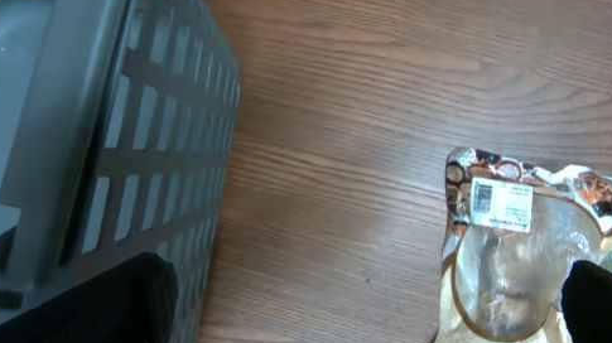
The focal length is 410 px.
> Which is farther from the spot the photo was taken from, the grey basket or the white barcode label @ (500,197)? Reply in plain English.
Between the white barcode label @ (500,197) and the grey basket, the one that lies farther from the camera is the white barcode label.
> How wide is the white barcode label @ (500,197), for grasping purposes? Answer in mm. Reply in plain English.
The breadth of the white barcode label @ (500,197) is about 48mm.
